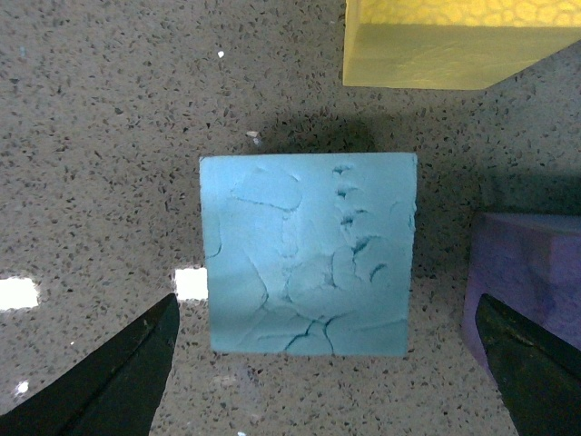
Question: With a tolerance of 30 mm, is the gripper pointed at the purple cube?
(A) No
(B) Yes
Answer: (A) No

